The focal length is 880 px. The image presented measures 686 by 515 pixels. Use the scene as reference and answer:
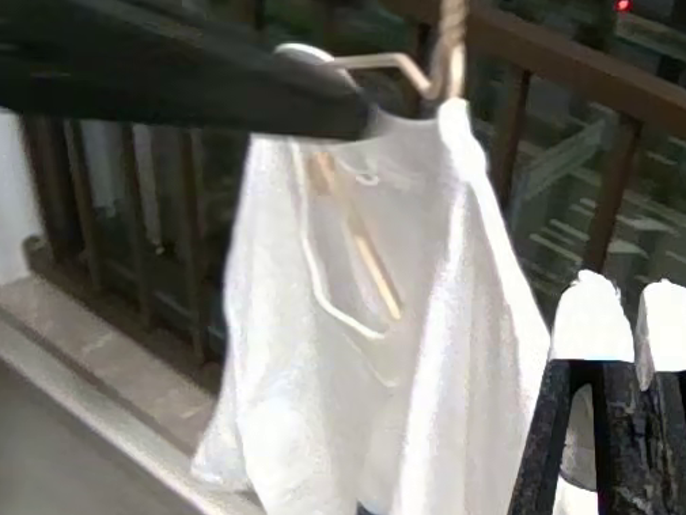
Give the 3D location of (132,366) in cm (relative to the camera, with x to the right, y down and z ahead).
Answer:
(-34.7, 19.0, 160.2)

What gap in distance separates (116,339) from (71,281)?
14.4cm

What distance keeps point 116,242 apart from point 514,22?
3.267 ft

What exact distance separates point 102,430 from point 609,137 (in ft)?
3.826

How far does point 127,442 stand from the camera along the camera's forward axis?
1657 mm

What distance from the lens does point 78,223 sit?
65.87 inches

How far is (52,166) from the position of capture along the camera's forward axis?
1.626 m

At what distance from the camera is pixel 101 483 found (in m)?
1.730

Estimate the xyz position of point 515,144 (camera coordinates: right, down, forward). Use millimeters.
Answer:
(176, -116, 898)

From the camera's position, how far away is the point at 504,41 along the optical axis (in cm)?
81.7

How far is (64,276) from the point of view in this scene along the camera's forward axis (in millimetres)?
1727

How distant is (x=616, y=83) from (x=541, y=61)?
0.257ft

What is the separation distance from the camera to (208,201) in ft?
4.518

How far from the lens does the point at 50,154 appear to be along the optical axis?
63.48 inches

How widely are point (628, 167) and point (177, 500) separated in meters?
1.107

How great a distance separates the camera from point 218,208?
136.5cm

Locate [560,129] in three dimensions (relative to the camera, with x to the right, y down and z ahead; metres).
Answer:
(0.216, -0.129, 0.866)
